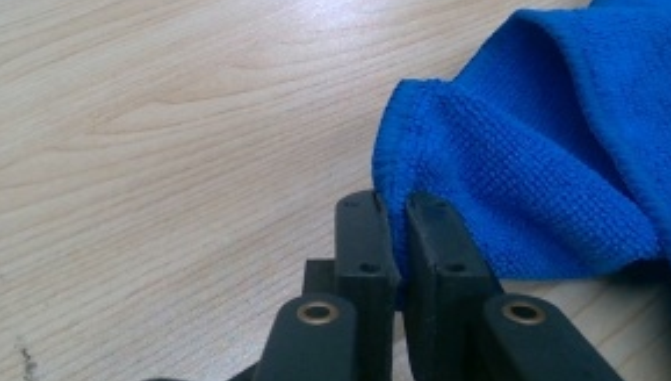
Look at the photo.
1. What distance is the spot at 500,254 from the camera at (cm)?
11.3
2. Which one is closer to the lens, the spot at 532,210 or the spot at 24,282, in this image?
spot at 532,210
3. The spot at 42,340 is how far from the spot at 24,282 (cm)?
1.9
4. How far is the spot at 523,291 from me, looking through this camera (cm)?
12.2
5. What's the distance to the spot at 172,340 from the camera position (cm)?
12.8
6. Give the depth of the spot at 226,268 relative to the camera. Use cm.
13.9
